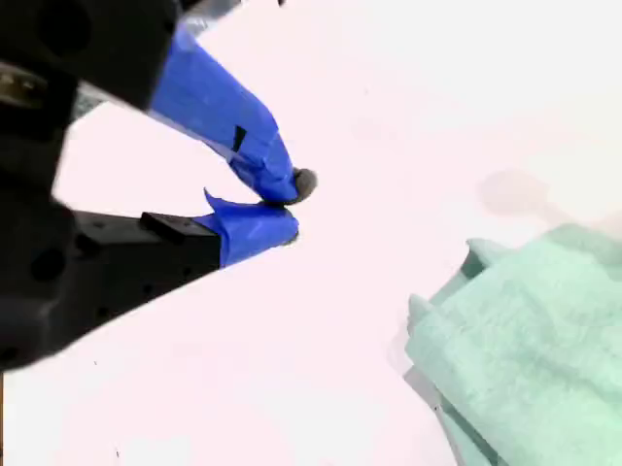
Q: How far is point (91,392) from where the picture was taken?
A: Its depth is about 27.1 centimeters.
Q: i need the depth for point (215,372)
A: The camera is 23.7 centimeters from point (215,372).
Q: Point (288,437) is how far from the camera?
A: Estimated at 20.3 centimeters.
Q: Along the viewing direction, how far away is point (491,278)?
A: 18.1 centimeters, roughly.
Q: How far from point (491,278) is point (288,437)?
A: They're about 13.3 centimeters apart.
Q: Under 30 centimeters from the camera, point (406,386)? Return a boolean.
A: true
